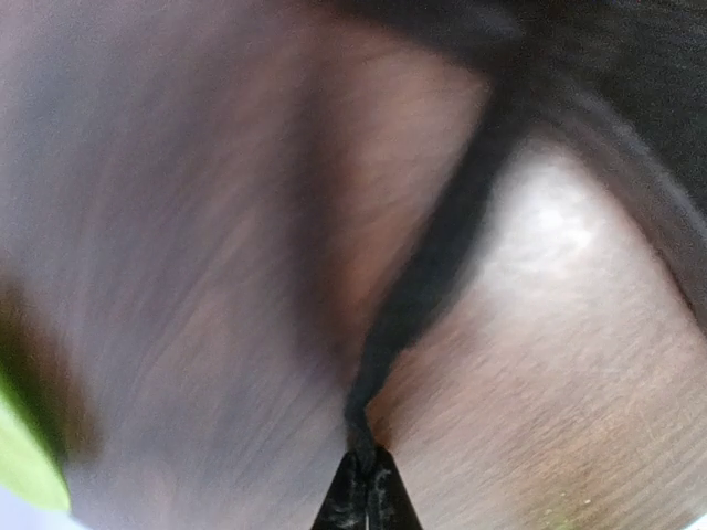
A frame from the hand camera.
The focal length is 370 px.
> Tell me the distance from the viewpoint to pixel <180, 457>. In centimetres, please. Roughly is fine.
11 cm
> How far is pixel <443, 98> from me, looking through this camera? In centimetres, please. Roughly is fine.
6 cm
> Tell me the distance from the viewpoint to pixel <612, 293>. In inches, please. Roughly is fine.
3 in
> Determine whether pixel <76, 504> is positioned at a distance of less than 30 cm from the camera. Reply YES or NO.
YES
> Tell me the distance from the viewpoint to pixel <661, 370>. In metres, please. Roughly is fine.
0.08 m
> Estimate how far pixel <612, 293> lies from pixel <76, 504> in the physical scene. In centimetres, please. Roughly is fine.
29 cm
